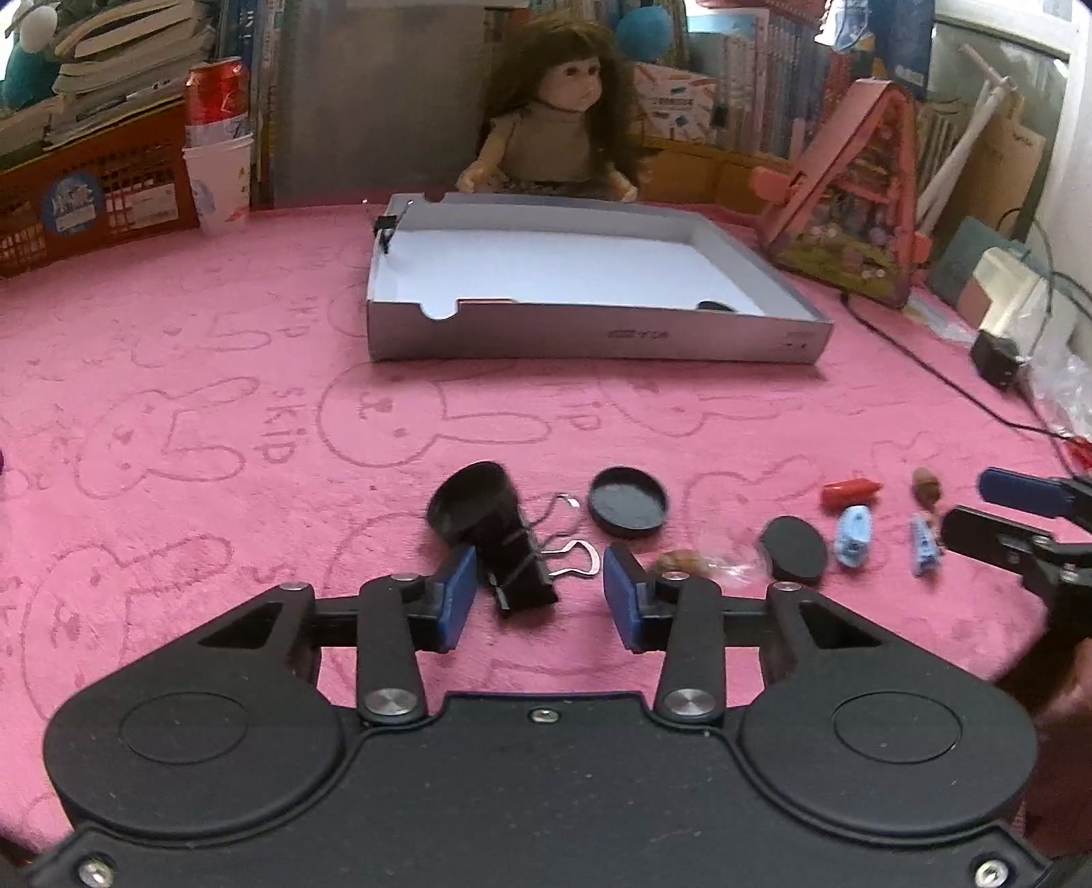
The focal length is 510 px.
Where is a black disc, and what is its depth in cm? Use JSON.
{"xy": [794, 547], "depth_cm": 19.1}
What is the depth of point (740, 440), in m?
0.253
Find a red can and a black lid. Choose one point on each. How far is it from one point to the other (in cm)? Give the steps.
Red can: at (218, 93), depth ≈ 31.9 cm
Black lid: at (627, 501), depth ≈ 20.6 cm
Offset across the image ≈ 47.5 cm
Depth offset = 31.9 - 20.6 = 11.3 cm
Distance = sqrt(offset across the image^2 + depth offset^2) = sqrt(47.5^2 + 11.3^2) = 48.8 cm
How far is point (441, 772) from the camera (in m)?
0.047
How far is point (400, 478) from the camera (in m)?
0.204
